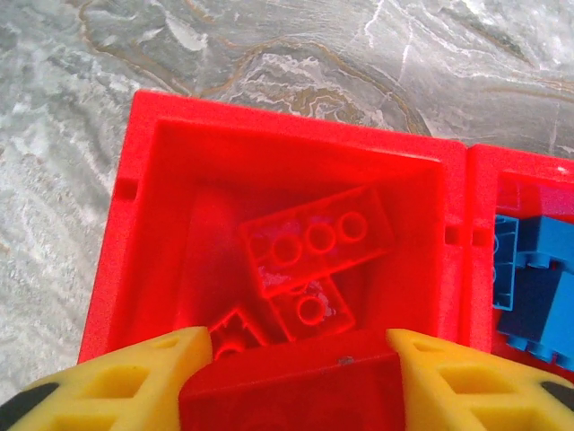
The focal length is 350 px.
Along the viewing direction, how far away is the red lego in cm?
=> 7.3
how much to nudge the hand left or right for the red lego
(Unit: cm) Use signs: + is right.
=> -0.2
